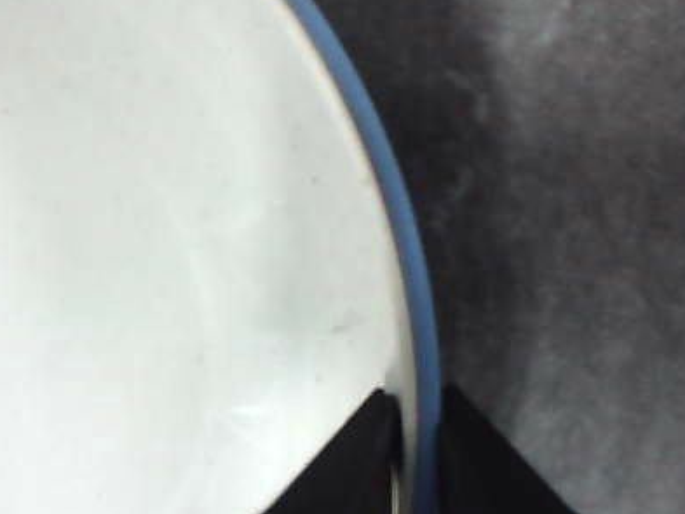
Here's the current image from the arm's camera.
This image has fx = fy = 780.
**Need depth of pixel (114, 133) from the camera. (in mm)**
155 millimetres from the camera.

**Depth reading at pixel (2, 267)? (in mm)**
Roughly 167 millimetres from the viewpoint.

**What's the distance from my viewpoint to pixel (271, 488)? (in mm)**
Looks like 148 millimetres.

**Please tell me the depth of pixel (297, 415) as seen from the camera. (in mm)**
Approximately 145 millimetres.

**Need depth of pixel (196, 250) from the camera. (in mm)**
About 151 millimetres from the camera.

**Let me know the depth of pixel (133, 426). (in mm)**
160 millimetres from the camera.

